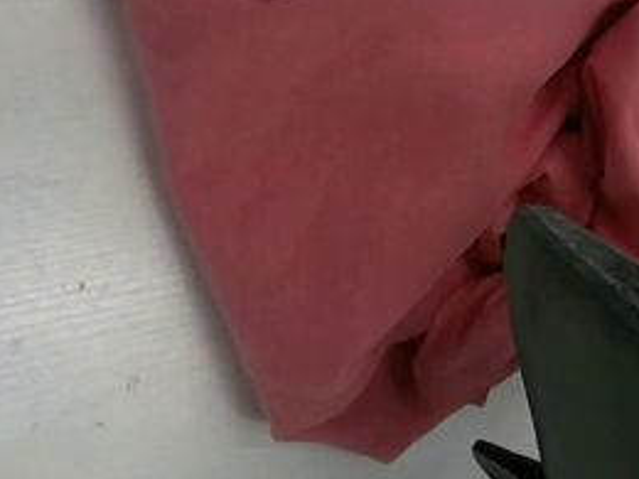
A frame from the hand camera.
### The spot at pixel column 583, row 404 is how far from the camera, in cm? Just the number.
11.7

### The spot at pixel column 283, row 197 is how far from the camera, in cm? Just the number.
37.0

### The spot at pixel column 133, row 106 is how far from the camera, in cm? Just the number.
35.2

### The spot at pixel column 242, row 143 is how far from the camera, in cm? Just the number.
36.3

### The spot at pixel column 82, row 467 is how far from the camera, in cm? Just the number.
37.2

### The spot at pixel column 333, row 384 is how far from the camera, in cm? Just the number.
38.0

